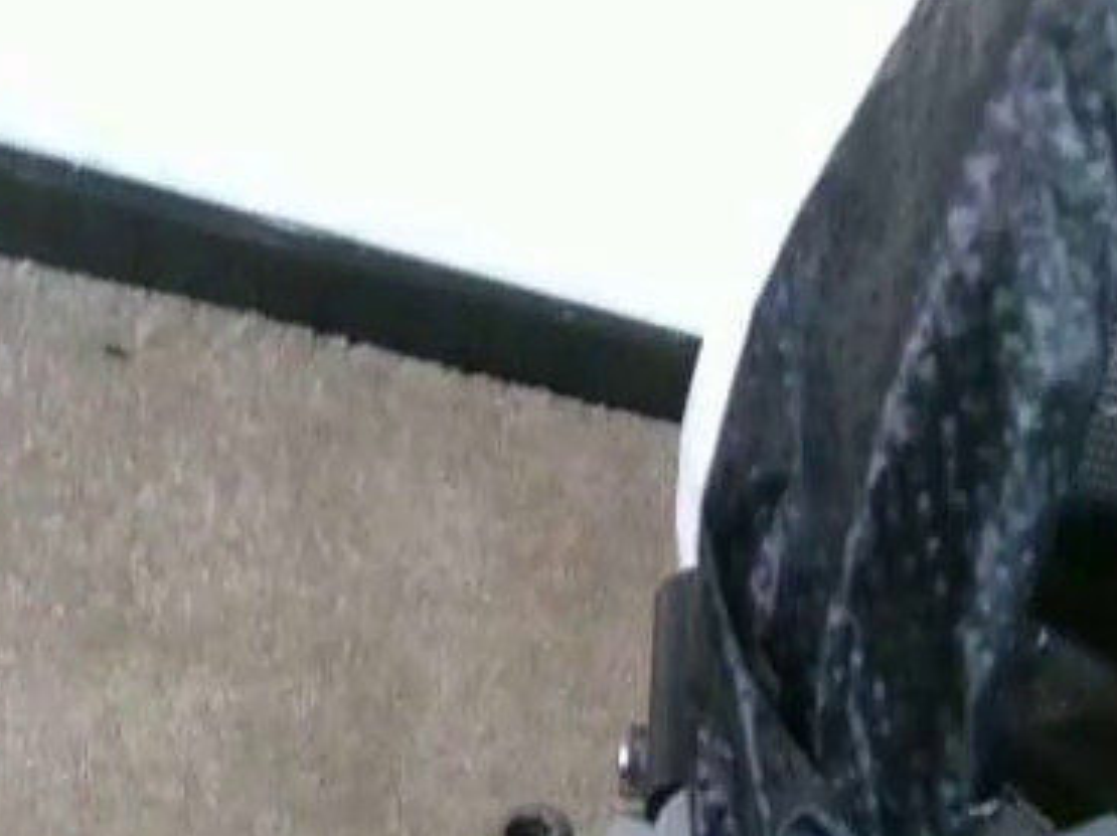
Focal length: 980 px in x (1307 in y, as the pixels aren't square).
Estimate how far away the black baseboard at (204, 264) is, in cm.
43.8
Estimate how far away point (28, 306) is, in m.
0.445
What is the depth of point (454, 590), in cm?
48.5
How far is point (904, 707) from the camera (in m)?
0.078
